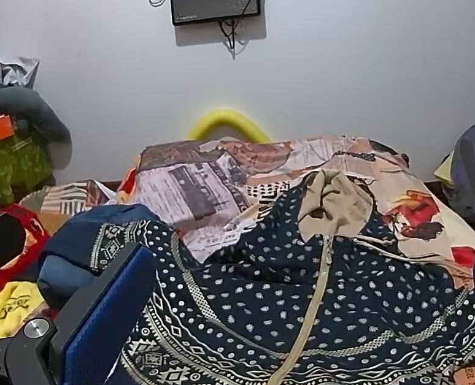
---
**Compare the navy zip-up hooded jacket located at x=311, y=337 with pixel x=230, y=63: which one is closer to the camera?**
the navy zip-up hooded jacket located at x=311, y=337

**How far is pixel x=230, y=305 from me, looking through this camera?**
53.5 cm

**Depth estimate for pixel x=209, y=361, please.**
41.7 cm

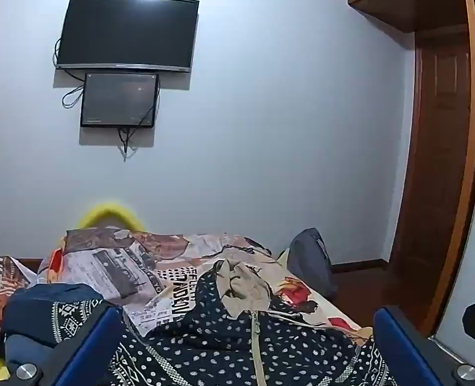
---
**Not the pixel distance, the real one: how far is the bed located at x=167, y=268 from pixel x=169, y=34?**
122.2 cm

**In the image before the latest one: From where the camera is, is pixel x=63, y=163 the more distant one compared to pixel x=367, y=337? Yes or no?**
yes

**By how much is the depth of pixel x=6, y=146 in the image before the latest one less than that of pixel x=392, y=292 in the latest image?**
32.9 cm

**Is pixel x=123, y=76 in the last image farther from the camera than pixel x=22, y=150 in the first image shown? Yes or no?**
no

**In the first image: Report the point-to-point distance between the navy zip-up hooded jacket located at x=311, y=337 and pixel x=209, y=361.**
13.3 cm

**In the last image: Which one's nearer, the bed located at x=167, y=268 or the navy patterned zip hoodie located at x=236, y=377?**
the navy patterned zip hoodie

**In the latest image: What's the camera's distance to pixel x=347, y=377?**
46.0 cm

